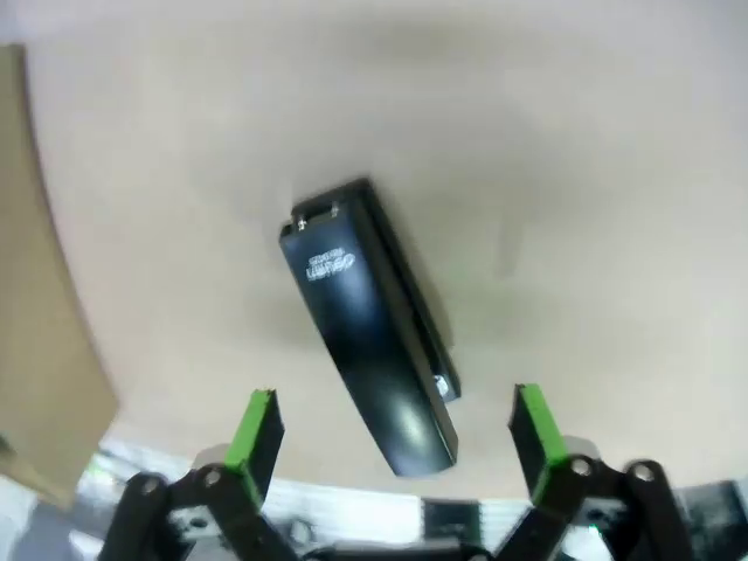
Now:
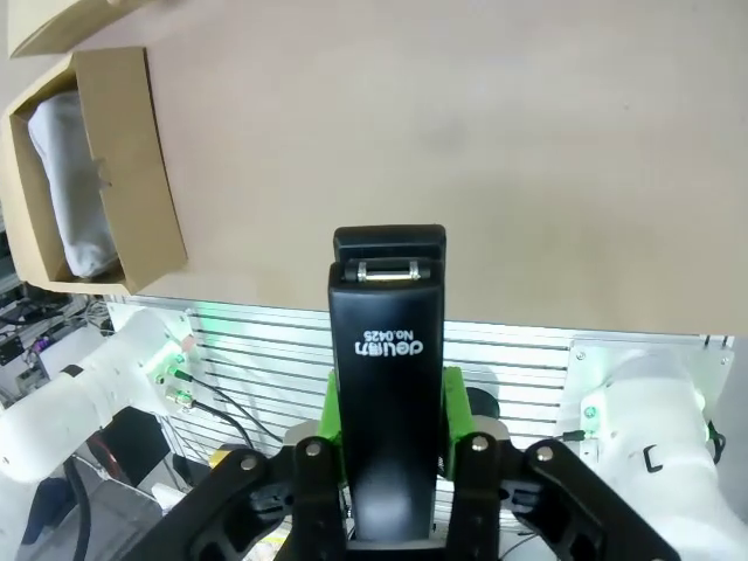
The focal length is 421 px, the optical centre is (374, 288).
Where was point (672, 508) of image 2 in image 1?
out of view
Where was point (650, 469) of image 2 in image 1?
out of view
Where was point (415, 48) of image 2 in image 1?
[629, 197]
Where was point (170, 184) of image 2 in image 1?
[80, 305]
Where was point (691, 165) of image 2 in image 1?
out of view
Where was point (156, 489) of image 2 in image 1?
[78, 542]
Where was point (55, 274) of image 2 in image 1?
out of view
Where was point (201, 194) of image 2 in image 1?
[144, 337]
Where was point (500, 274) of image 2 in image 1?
hidden
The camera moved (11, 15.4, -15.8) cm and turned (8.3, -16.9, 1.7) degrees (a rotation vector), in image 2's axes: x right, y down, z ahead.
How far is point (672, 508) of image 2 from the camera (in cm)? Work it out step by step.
Match in image 1: out of view, so can't triangulate
Depth by eye ≈ 27.3 cm
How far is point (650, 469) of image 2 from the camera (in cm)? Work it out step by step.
Match in image 1: out of view, so can't triangulate
Depth by eye ≈ 32.2 cm
